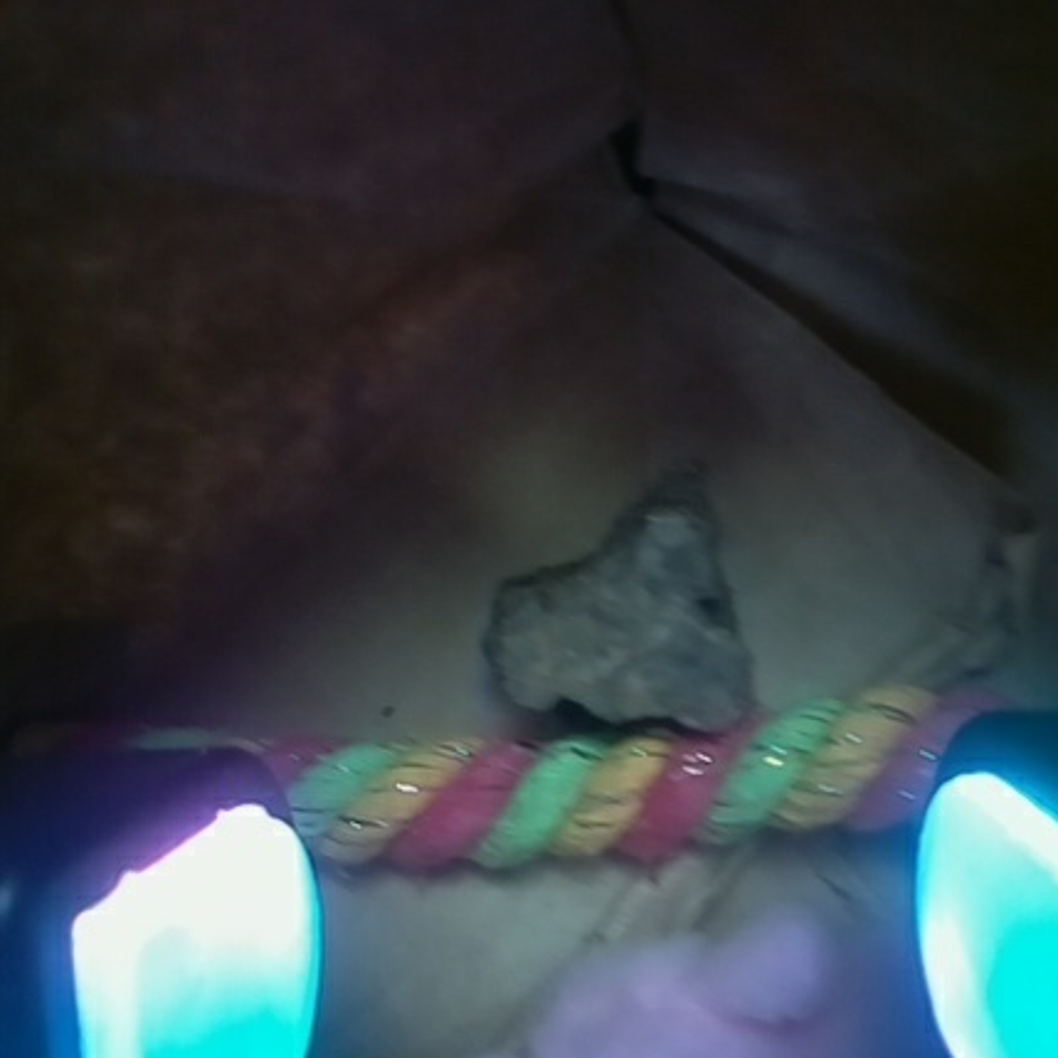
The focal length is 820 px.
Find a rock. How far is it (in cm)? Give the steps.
Location: (627, 610)
Opposite edges: (484, 655), (727, 593)
Size in the image = sqrt((727 - 484)**2 + (655 - 593)**2) = 251 px
Real size ~ 3.4 cm
Distance from the camera = focal length * real size / size in the image = 820 * 3.4 / 251 = 11.1 cm
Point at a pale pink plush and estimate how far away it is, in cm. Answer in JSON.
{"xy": [721, 1004], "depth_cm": 9.0}
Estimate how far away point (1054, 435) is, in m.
0.128
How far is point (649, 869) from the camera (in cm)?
11.7
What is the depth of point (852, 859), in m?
0.118
